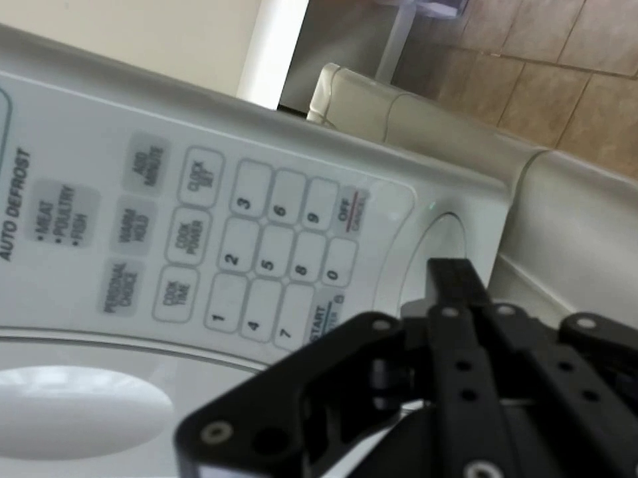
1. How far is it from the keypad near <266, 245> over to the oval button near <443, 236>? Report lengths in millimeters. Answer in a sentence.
Measured in 3D, the distance from the keypad near <266, 245> to the oval button near <443, 236> is 70 mm.
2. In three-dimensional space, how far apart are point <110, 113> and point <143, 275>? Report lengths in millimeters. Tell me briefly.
From point <110, 113> to point <143, 275> it is 47 mm.
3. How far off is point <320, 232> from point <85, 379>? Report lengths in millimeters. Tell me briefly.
Going straight from point <85, 379> to point <320, 232> covers 84 mm.
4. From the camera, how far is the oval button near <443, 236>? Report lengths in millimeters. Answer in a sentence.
The z-distance from the camera to the oval button near <443, 236> is 186 mm.
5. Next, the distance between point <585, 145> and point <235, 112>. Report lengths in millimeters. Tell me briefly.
As the crow flies, point <585, 145> to point <235, 112> is 1483 mm.
